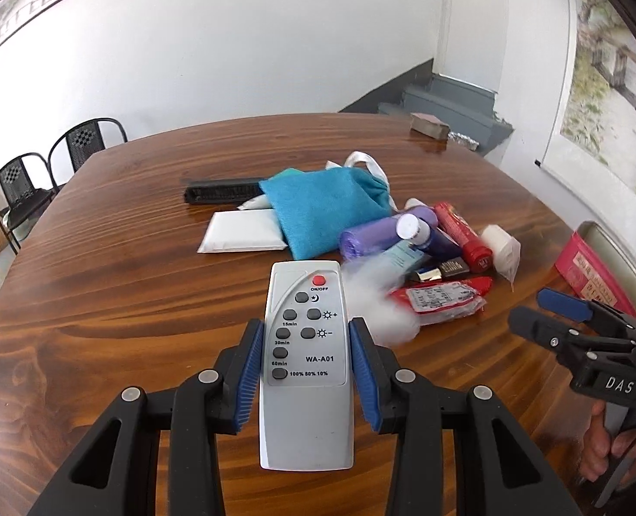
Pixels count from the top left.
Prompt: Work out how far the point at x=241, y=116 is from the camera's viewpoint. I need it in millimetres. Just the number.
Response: 1593

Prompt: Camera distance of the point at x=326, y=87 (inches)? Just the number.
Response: 63.2

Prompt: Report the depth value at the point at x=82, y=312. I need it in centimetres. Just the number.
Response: 17.2

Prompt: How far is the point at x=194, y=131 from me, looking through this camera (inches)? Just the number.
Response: 21.0

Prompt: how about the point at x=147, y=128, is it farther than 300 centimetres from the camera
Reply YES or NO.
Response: NO

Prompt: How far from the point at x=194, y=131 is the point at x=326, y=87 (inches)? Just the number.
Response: 56.9

